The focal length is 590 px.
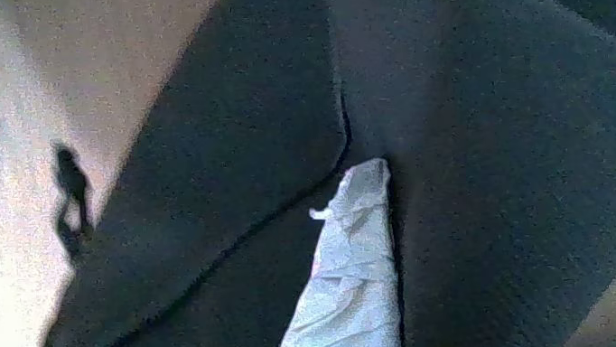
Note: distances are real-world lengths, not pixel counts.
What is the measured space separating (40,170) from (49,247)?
5.8 centimetres

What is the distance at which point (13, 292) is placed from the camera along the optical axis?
0.450 metres

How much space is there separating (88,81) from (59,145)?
5.2cm

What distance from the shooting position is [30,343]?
461 millimetres

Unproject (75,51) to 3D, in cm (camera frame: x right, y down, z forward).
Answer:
(-16.6, -8.6, 43.7)

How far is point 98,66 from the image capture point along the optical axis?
1.449 feet

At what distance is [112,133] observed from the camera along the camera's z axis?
1.477ft

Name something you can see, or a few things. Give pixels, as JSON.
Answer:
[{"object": "black cloth", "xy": [480, 106]}]

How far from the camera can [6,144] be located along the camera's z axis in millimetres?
435

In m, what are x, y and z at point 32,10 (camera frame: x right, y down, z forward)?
(-0.190, -0.112, 0.425)

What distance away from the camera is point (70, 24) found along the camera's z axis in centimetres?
43.3

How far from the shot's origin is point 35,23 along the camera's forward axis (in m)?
0.427

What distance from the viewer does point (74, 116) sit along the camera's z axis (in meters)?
0.443

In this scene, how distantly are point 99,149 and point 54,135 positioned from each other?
0.032m
